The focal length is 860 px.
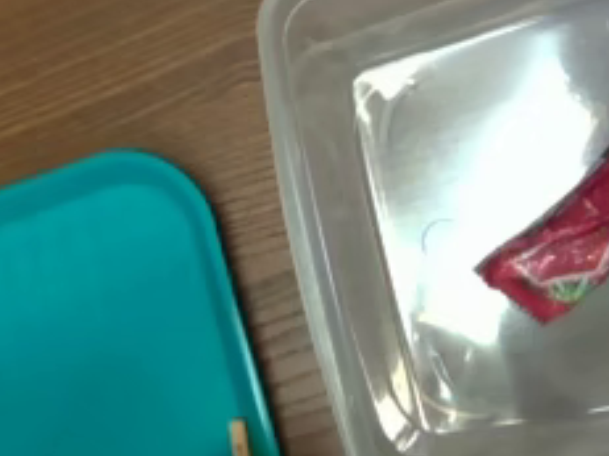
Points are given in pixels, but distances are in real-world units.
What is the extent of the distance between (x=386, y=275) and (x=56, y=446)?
7.12 inches

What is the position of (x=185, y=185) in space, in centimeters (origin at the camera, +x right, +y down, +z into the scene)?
(-5.4, -1.9, 38.3)

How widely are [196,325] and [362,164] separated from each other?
104mm

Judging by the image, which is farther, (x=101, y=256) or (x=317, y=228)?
(x=101, y=256)

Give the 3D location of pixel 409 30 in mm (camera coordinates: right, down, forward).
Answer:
(43, -83, 374)

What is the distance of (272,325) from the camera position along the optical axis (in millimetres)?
386

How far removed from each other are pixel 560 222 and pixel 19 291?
252mm

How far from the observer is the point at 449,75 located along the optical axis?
1.228 feet

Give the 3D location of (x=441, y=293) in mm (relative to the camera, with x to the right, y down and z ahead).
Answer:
(57, 28, 370)

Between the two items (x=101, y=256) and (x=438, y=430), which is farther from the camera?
(x=101, y=256)

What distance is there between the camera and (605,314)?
1.162 feet

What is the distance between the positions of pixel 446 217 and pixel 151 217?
0.441ft

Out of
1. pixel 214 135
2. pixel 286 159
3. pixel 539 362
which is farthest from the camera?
pixel 214 135

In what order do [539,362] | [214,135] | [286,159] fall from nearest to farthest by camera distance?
[286,159] < [539,362] < [214,135]

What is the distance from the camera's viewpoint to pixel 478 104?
372 millimetres

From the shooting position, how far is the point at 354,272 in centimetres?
37.1

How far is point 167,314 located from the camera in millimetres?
395

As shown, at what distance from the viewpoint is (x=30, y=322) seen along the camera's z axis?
41.2cm

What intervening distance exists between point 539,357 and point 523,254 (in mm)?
48

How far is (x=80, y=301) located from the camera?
1.334 feet

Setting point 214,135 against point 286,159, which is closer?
point 286,159

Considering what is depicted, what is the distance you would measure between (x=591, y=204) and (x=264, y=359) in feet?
0.49

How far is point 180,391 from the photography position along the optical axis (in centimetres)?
39.2
